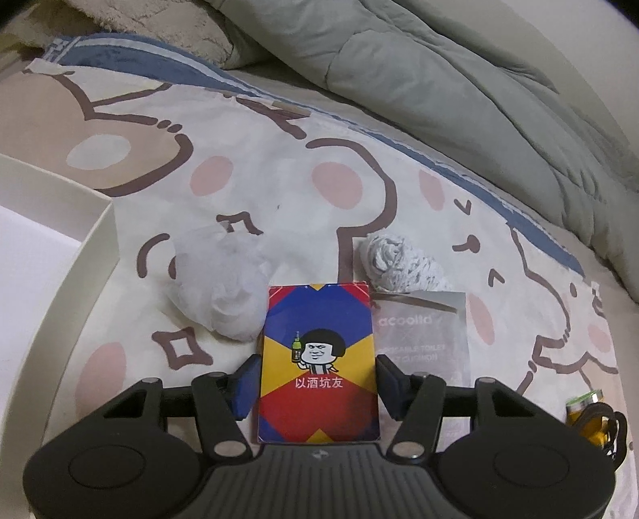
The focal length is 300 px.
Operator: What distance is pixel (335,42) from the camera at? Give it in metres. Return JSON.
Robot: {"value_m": 0.359}
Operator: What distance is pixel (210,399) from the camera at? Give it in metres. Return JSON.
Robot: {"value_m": 0.079}
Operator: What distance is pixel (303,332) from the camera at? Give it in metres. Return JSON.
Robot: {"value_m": 0.153}
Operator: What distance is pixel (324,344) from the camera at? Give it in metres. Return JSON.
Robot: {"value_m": 0.149}
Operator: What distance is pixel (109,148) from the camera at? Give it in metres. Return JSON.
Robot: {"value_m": 0.205}
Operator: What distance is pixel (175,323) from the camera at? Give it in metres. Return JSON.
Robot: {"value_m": 0.154}
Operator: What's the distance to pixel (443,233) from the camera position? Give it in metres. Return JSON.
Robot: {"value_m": 0.271}
